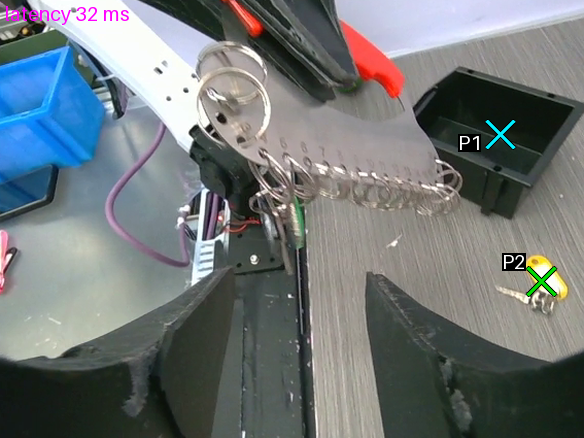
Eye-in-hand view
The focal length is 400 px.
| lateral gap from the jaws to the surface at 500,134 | Right by 24 centimeters |
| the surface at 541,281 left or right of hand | Right |
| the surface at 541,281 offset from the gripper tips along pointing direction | 13 centimeters |
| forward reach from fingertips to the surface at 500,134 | 32 centimeters |
